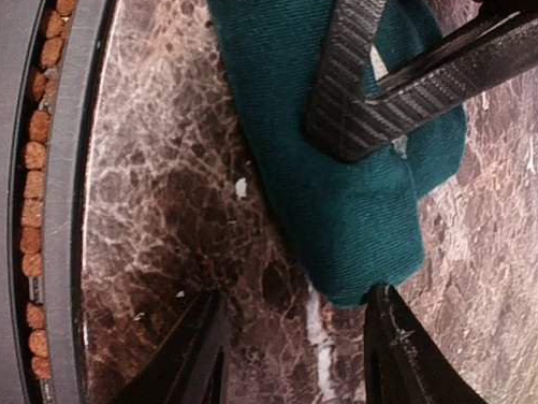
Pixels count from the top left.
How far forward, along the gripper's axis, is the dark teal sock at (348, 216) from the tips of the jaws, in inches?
0.6 inches
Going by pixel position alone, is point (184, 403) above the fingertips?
no
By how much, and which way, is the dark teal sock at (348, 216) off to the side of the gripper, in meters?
0.012 meters right
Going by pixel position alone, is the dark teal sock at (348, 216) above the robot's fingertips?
yes
